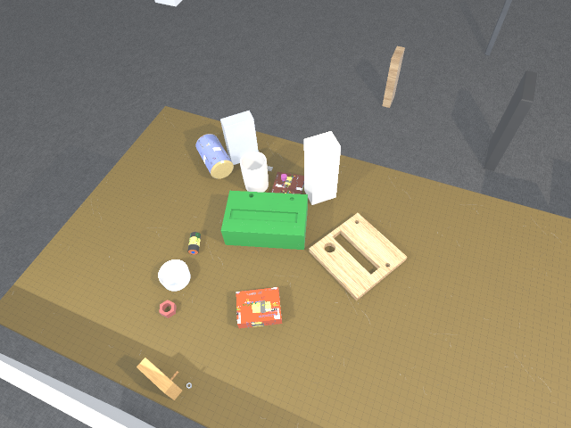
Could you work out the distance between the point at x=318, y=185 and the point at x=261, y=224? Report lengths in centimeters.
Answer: 17.1
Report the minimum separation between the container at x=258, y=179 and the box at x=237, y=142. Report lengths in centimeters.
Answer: 6.0
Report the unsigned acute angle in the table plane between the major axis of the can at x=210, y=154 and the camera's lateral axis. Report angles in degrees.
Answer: 62
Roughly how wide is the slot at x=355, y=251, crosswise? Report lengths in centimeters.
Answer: 2.9
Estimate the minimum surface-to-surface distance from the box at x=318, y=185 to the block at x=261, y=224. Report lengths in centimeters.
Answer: 1.8
